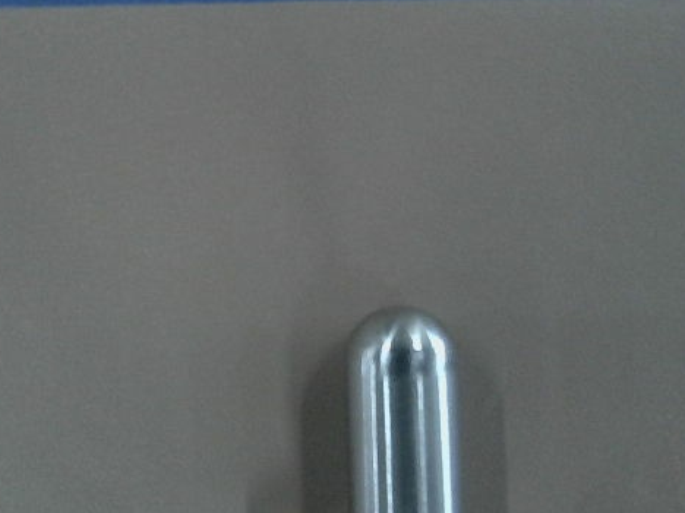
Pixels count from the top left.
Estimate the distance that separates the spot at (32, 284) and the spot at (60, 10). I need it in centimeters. ~6.4 cm.
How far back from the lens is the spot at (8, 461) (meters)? ~0.158 m.
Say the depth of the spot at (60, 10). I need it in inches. ~6.1 in.
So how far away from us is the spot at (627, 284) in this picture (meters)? ~0.166 m.
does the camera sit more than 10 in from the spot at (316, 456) Nope.
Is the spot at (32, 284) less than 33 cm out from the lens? Yep.
